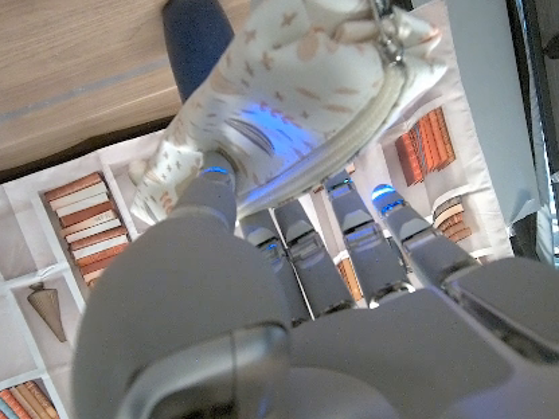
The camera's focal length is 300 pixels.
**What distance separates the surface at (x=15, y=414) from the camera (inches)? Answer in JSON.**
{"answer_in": 25.1}

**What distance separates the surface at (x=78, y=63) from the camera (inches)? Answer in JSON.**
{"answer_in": 14.3}

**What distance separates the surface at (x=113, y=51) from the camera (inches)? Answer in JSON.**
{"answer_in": 14.4}

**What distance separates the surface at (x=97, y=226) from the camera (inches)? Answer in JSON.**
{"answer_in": 24.8}

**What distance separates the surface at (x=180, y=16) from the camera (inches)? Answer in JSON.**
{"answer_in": 12.6}

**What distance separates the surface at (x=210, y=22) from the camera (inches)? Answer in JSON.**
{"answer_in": 12.8}

